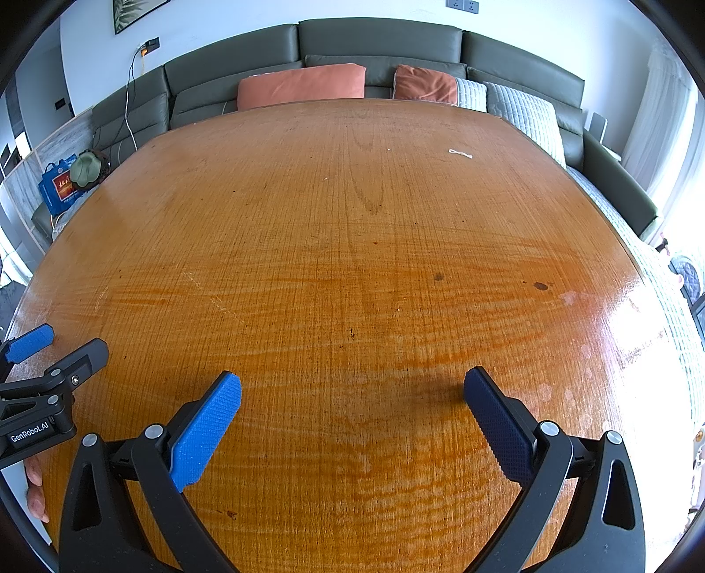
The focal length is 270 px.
range to the spot at (310,374): 10.8 cm
the spot at (162,399) or the spot at (445,264) in front: the spot at (162,399)
lens-to-spot at (311,360) distance: 11.2 cm
nearer to lens (the spot at (172,109) / the spot at (328,149)): the spot at (328,149)
camera depth of the spot at (489,384): 8.3 cm
